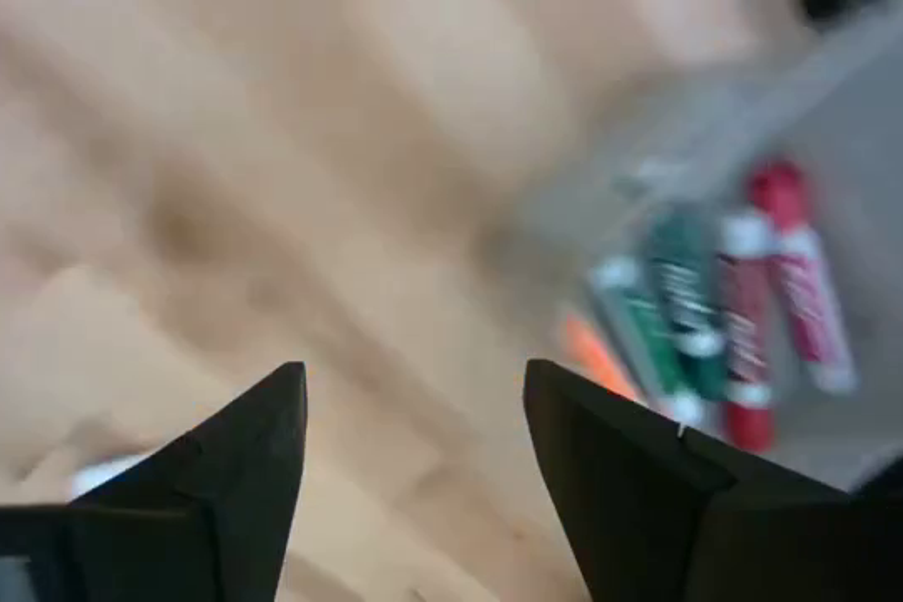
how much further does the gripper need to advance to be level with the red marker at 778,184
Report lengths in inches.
5.2 in.
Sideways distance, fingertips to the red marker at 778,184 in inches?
6.2 in to the right.
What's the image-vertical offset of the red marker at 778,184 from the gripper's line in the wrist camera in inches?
0.8 in up.
